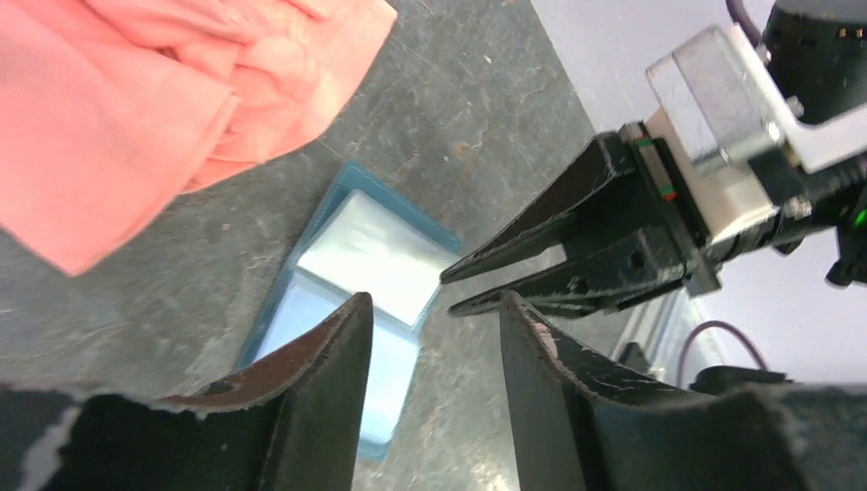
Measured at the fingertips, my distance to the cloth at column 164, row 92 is 6.5 inches.
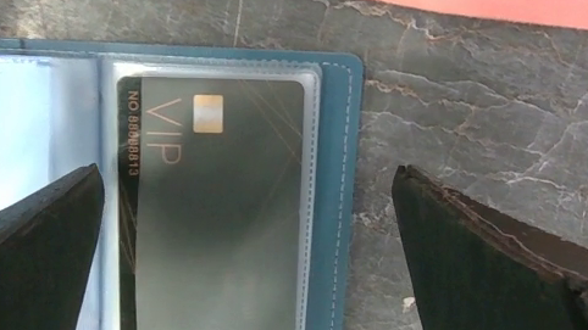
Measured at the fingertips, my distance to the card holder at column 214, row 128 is 0.8 inches.
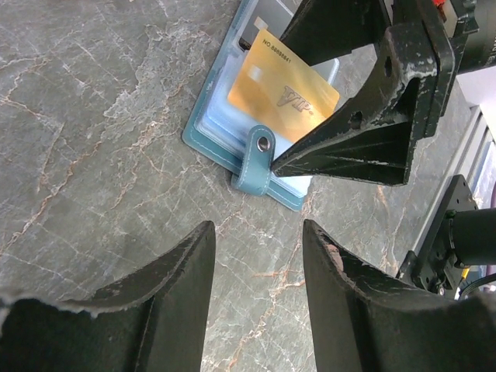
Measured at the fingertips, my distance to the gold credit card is 4.7 inches.
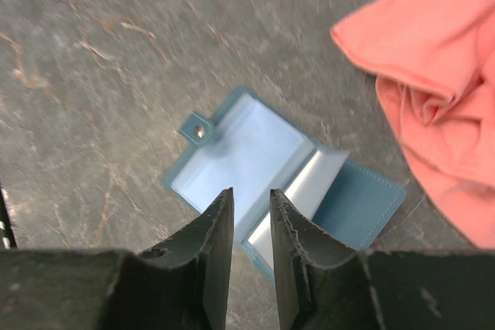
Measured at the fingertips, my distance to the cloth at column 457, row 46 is 7.7 inches.
